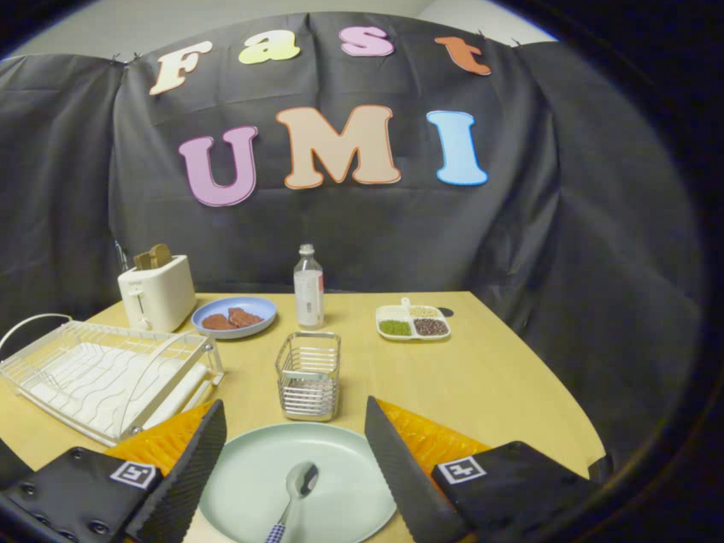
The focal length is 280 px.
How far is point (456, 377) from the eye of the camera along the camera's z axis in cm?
44.2

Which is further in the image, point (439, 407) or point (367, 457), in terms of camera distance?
point (439, 407)

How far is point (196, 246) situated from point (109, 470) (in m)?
0.970

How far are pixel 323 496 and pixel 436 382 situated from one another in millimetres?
285

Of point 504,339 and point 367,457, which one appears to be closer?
point 367,457

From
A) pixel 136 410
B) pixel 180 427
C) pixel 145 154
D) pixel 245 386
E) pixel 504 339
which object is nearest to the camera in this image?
pixel 180 427

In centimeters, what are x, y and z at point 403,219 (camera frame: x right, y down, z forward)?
(12.9, -18.1, 83.5)

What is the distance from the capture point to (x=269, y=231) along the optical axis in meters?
0.842

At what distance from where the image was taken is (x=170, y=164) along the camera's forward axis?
2.474ft

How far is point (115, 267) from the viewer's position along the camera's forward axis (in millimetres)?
827

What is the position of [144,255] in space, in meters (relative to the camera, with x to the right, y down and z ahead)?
(-0.510, -0.059, 0.520)

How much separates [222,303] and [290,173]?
0.488 m

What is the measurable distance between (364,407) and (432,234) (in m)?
0.630

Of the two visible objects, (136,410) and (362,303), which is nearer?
(136,410)

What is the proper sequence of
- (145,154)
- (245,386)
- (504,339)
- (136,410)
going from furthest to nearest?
1. (145,154)
2. (504,339)
3. (245,386)
4. (136,410)

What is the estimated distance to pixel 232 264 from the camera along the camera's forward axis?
0.872m

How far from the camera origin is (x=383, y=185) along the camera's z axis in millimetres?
807

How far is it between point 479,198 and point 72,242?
1.440 m

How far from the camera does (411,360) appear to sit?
49.7 cm

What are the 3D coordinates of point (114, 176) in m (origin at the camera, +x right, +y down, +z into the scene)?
(-0.958, -0.493, 0.741)

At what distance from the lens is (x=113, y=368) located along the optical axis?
34.0 centimetres

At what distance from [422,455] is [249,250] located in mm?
884

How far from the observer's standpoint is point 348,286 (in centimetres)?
89.8
